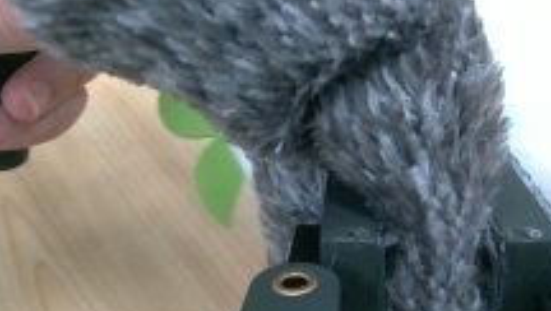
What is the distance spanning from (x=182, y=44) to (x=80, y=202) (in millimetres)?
242

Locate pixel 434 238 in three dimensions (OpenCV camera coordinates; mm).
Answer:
(23, 12, 76)

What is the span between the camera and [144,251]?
27.9 cm

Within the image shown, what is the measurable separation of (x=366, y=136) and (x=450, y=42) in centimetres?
1.8

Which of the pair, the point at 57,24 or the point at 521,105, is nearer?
the point at 57,24

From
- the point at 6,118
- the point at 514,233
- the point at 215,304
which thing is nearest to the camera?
the point at 514,233

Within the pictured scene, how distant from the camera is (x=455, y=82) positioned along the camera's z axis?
2.95 inches

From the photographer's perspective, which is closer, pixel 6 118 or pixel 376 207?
pixel 376 207

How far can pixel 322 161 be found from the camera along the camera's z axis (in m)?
0.09

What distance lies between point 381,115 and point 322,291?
26mm

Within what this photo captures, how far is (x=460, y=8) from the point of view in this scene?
7.3cm

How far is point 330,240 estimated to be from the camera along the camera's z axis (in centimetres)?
7.6

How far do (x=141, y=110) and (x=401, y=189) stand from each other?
0.28 m

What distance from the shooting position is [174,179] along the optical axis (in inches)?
11.87

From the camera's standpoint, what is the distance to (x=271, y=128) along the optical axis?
8.9 cm

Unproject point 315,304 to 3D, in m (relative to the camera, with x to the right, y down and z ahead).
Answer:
(0.005, 0.018, 0.066)

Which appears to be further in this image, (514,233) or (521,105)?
(521,105)

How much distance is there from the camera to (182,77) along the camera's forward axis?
3.39 inches

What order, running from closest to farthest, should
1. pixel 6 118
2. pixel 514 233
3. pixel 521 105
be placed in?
pixel 514 233, pixel 521 105, pixel 6 118

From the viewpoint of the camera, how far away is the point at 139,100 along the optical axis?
13.44 inches

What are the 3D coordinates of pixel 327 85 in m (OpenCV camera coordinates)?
(0.008, -0.010, 0.082)

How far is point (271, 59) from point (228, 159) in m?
0.22

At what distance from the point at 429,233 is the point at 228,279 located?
7.62 inches
